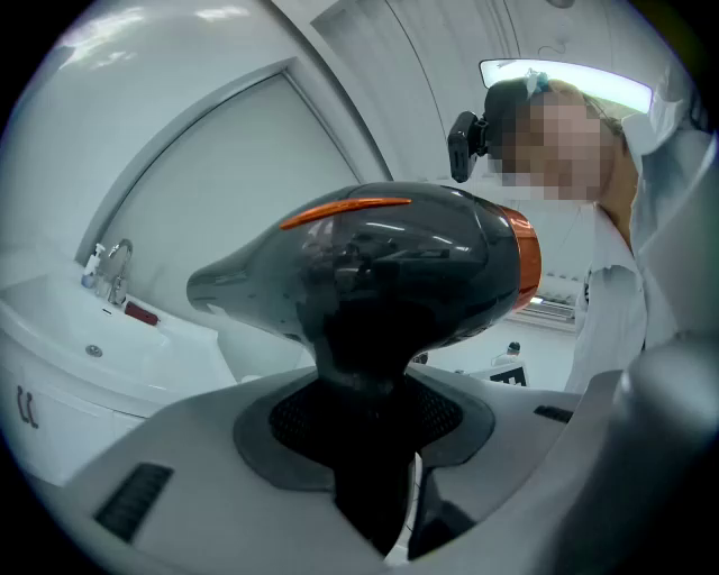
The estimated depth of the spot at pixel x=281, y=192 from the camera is 1108 millimeters.
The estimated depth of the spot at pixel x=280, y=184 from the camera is 1085 millimeters.
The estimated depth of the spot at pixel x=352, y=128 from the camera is 1284 millimeters.
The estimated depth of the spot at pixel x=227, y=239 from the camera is 871 millimeters.
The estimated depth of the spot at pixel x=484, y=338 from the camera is 3698 millimeters.
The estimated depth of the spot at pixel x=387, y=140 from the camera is 1424 millimeters.
